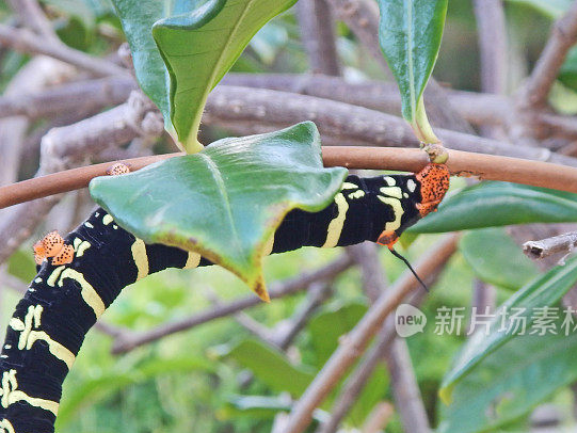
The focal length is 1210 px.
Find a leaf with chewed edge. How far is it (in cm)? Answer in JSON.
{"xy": [224, 195], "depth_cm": 23.5}
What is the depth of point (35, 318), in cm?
31.0
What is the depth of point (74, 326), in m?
0.314
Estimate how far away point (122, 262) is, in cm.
31.1
